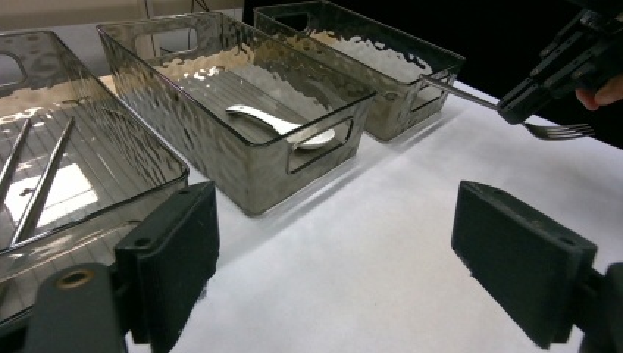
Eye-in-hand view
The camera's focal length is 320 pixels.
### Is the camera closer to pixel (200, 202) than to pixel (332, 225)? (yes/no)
yes

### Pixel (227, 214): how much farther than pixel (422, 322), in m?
0.047 metres

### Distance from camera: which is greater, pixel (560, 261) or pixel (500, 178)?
pixel (500, 178)

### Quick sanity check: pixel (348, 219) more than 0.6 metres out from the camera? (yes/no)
no

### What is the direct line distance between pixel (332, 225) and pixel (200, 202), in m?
0.198 metres

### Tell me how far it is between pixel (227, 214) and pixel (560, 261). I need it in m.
0.238 metres

